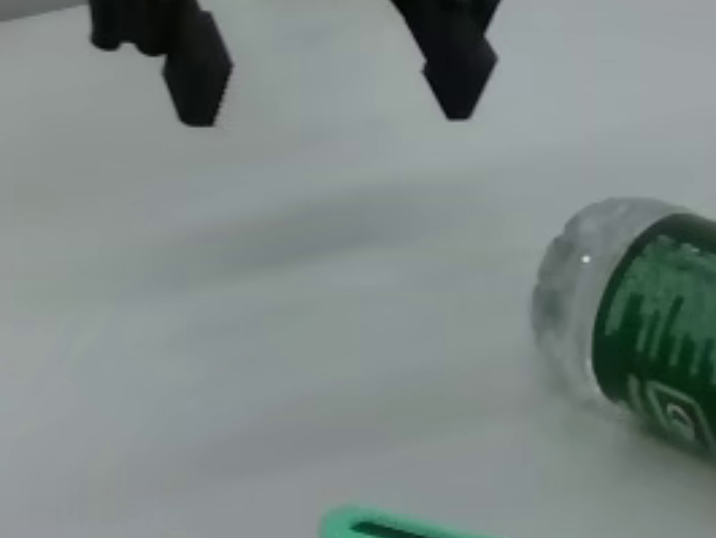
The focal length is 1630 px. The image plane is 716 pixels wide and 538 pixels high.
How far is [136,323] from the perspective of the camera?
567 millimetres

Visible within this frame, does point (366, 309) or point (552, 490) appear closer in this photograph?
point (552, 490)

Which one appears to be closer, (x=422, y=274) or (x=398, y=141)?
(x=422, y=274)

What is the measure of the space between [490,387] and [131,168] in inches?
9.00

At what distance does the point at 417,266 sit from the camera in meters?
0.572

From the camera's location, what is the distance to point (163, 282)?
1.930 ft

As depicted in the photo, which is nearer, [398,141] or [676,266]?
[676,266]

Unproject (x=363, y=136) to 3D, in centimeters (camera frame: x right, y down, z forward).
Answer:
(0.2, -5.4, 66.8)

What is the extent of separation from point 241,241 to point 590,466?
191 millimetres

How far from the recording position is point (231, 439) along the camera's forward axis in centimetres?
50.0

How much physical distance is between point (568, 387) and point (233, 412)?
0.105 metres

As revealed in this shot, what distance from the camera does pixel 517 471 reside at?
46.6 cm

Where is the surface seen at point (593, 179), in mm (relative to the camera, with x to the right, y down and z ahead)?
(88, -33, 608)

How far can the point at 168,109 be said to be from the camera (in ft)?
2.361

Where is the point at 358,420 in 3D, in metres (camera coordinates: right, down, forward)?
(0.000, 0.046, 0.499)

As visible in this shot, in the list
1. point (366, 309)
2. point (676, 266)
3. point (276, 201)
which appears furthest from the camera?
point (276, 201)

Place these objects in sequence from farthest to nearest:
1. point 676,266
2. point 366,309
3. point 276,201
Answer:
point 276,201 → point 366,309 → point 676,266

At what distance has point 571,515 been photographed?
0.446 meters

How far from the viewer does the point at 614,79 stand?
68.0 centimetres

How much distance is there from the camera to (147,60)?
76.9cm

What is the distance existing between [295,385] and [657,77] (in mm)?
242

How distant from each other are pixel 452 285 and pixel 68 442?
14.0 cm

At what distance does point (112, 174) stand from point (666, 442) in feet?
0.956
